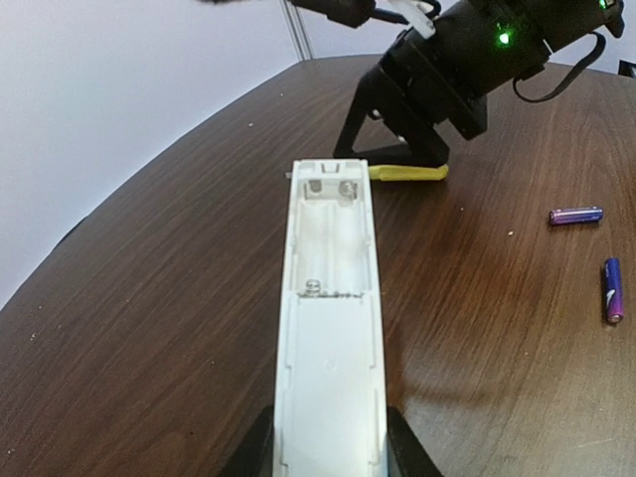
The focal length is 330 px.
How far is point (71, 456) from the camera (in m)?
0.163
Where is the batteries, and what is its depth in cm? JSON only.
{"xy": [576, 215], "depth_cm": 18.9}
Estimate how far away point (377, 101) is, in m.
0.176
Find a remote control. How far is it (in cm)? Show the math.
Location: (330, 298)
Opposite edges: (280, 318), (381, 318)
Apparent span = 381 - 280 = 101 px
Physical span: about 2.9 cm
Depth = focal length * physical span / apparent span = 330 * 2.9 / 101 = 9.5 cm
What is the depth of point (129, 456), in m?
0.160
